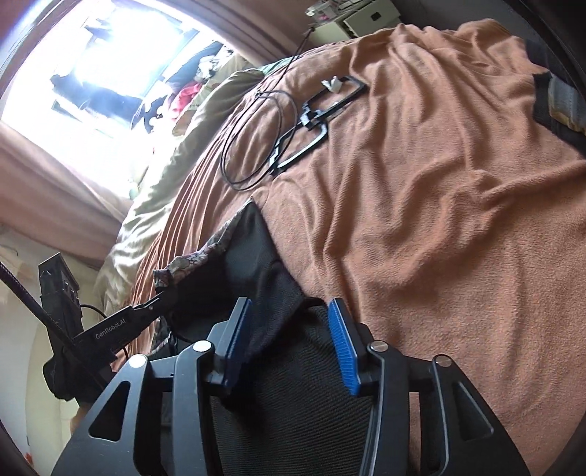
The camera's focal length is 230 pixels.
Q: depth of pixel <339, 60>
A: 29.8 centimetres
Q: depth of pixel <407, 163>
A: 17.4 centimetres
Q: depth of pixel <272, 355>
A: 19.9 centimetres
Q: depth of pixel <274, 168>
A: 35.0 centimetres
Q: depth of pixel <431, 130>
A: 16.3 centimetres
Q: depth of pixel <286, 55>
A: 94.5 centimetres
